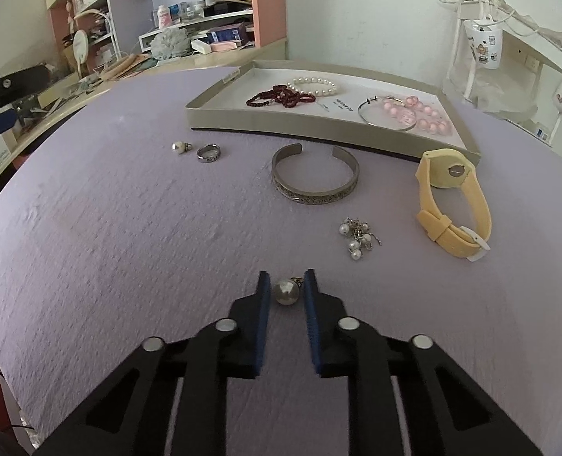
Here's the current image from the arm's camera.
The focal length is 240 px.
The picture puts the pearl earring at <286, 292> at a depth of 12.1 cm.
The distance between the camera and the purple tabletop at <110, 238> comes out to 15.5 cm.
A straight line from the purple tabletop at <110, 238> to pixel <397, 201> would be 22.0 cm long.
